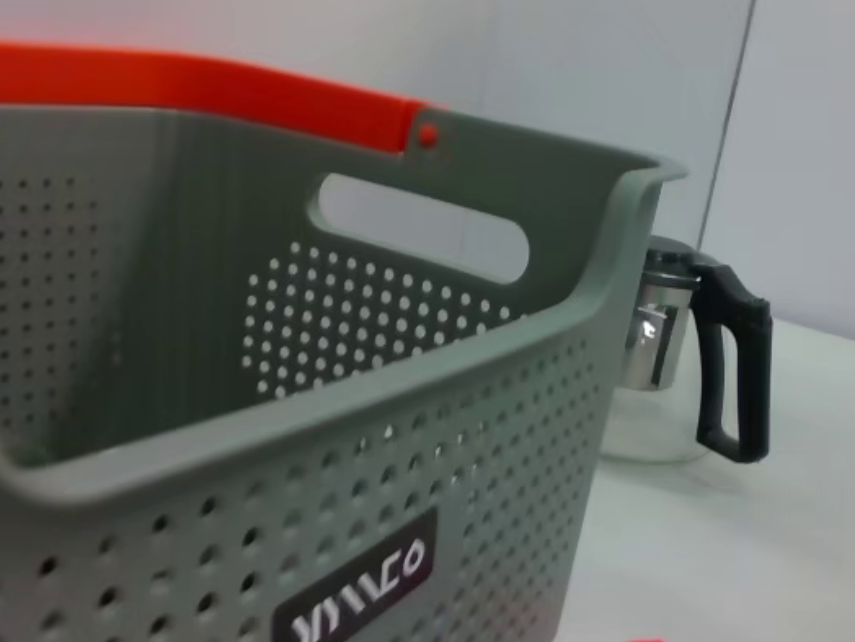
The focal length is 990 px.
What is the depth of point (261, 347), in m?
0.47
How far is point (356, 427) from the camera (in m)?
0.21
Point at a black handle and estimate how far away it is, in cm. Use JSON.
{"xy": [723, 303], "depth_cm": 53.5}
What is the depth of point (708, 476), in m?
0.58
